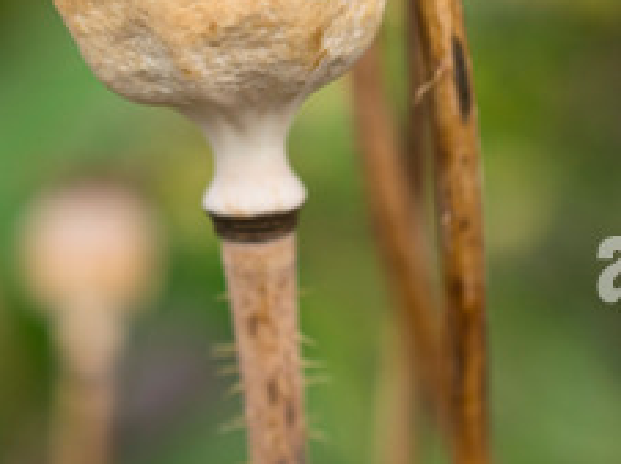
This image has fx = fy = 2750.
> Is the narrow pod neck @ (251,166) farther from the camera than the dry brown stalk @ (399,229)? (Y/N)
N
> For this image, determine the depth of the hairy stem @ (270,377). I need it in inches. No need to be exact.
12
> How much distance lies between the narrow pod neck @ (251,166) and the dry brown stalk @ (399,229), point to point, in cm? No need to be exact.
7
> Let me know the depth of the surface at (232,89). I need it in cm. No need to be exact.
30
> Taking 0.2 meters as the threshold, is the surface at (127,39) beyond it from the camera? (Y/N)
Y
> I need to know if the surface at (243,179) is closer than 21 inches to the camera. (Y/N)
Y
